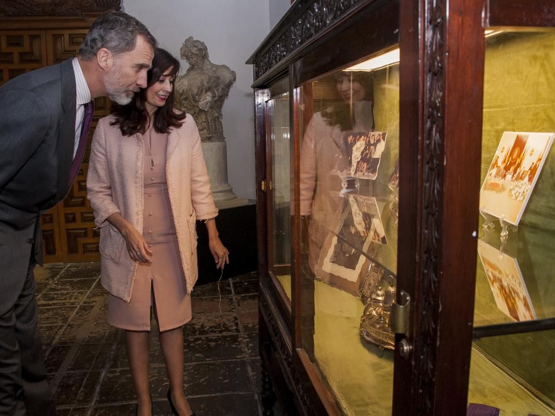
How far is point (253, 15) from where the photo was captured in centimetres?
727

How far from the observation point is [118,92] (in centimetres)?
222

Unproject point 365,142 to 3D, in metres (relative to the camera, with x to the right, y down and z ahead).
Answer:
(0.26, -0.20, 1.47)

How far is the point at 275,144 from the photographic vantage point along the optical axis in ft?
8.50

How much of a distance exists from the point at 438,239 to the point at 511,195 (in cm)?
56

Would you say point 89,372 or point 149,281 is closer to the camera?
point 149,281

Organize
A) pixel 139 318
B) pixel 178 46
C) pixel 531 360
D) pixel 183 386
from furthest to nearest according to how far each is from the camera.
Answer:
pixel 178 46, pixel 183 386, pixel 139 318, pixel 531 360

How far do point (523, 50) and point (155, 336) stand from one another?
3.92 meters

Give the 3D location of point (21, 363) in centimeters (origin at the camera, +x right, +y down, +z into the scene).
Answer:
(-129, 78, 246)

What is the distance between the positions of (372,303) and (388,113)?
0.74 meters

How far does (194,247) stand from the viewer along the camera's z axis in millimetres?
2794

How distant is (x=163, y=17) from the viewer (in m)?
7.06

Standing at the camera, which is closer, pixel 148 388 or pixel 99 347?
pixel 148 388

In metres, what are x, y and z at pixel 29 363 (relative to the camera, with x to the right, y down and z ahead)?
(-1.26, 0.79, 2.49)

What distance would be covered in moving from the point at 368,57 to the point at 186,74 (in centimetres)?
532

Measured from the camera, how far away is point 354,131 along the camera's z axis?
1.53 metres

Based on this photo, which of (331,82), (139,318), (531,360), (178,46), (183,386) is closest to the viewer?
(531,360)

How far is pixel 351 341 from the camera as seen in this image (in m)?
1.78

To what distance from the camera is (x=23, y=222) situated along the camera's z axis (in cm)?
218

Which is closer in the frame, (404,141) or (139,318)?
(404,141)

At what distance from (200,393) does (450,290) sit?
2816 millimetres

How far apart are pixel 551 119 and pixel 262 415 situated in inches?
98.3

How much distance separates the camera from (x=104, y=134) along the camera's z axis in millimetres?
2600
